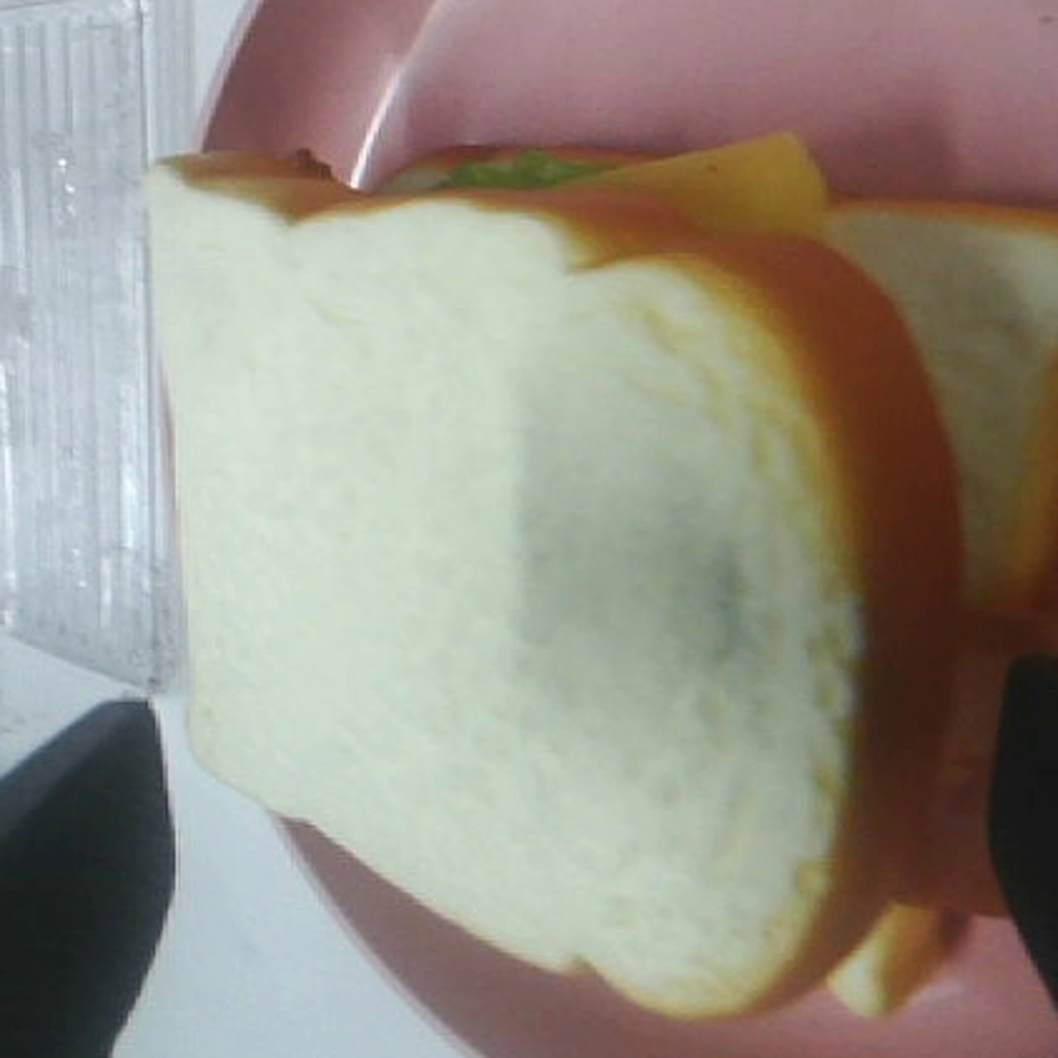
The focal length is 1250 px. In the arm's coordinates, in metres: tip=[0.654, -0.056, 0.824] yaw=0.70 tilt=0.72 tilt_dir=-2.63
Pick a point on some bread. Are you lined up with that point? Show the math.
Bread: pixel (570, 495)
Where the gripper would land if lowered straight down: (711, 680)
Offset right in the image ≈ -0.021 m
Offset up in the image ≈ 0.017 m
Image right, in the arm's axes = (cos(yaw), sin(yaw)) = (cos(0.70), sin(0.70)) = (0.765, 0.644)
Image up, in the arm's axes = (-sin(yaw), cos(yaw)) = (-0.644, 0.765)
Move = offset right * image right + offset up * image up = -0.021 * (0.765, 0.644) + 0.017 * (-0.644, 0.765) = (-0.027, -0.001) m
Goal = tip + move = (0.654, -0.056) + (-0.027, -0.001) = (0.627, -0.057) m
Length of the move = sqrt((-0.027)^2 + (-0.001)^2) = 0.027 m
Lined up (within 0.02 m)? 0.027 >= 0.02, so no
